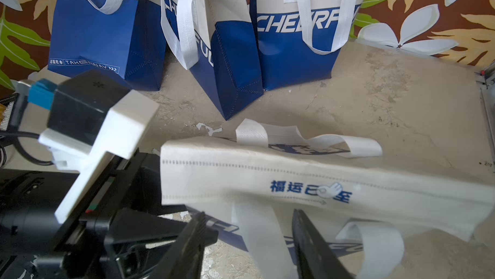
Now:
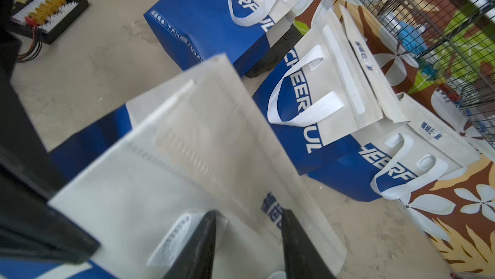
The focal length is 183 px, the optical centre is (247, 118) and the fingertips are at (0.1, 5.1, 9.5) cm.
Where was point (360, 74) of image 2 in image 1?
out of view
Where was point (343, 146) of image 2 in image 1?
[243, 36]
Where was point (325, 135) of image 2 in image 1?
[205, 39]
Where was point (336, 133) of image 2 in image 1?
[205, 29]
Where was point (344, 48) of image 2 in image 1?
out of view
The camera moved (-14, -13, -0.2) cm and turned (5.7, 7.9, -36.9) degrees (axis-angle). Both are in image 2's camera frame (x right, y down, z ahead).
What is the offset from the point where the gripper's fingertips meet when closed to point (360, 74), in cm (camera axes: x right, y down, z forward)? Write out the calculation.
Same point in image 1: out of view, so can't triangulate
Estimated depth ≈ 24.1 cm
Right of the camera ≈ 15.0 cm
Down from the camera ≈ -5.3 cm
From the fingertips = (right, down, depth) - fingertips = (15.0, -5.3, 24.1) - (0.1, 5.1, 9.5) = (14.9, -10.4, 14.6) cm
If I closed now, would that point be between the fingertips? no
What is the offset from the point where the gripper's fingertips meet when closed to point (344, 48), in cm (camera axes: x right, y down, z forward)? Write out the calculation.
Same point in image 1: out of view, so can't triangulate
Estimated depth ≈ 26.7 cm
Right of the camera ≈ 14.2 cm
Down from the camera ≈ -9.4 cm
From the fingertips = (right, down, depth) - fingertips = (14.2, -9.4, 26.7) - (0.1, 5.1, 9.5) = (14.1, -14.5, 17.2) cm
If I closed now, would that point be between the fingertips? no
